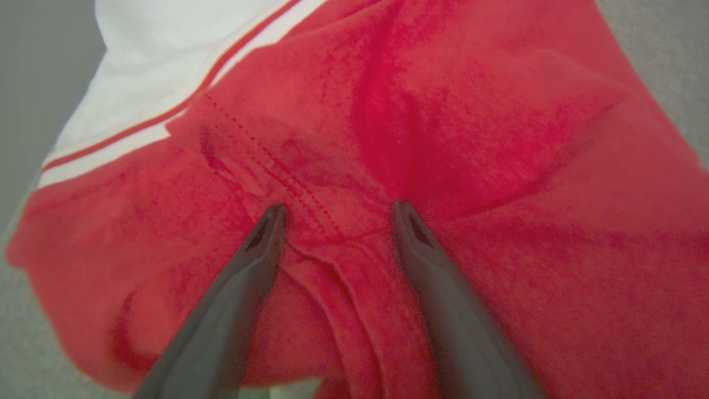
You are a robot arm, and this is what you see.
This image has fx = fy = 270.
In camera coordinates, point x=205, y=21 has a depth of 12.8 cm.
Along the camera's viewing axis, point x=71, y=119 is 12.2 cm out.
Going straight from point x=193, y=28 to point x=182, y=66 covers 2.0 cm.
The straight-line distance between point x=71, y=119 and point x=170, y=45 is 5.8 cm.
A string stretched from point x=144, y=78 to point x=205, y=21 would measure 3.9 cm.
